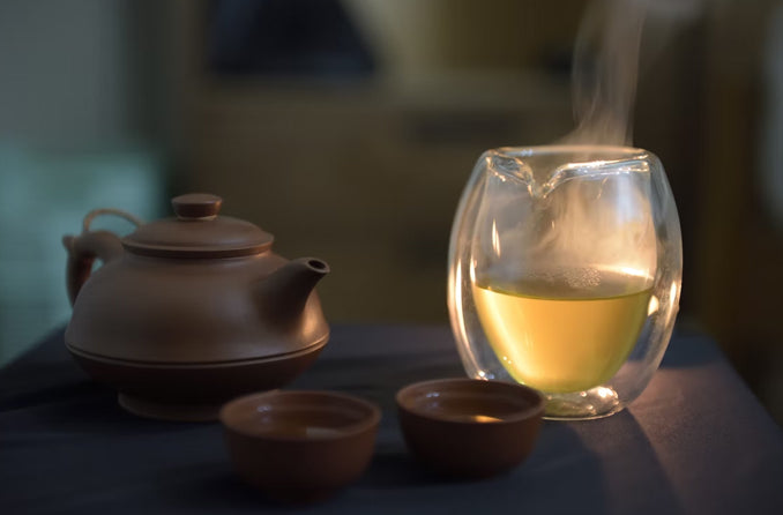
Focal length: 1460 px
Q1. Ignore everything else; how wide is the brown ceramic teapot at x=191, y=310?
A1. 102 millimetres.

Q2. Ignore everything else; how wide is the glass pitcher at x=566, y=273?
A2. 101 millimetres.

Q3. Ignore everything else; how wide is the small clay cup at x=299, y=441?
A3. 52 millimetres.

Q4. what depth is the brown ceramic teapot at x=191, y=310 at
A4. 580 millimetres.

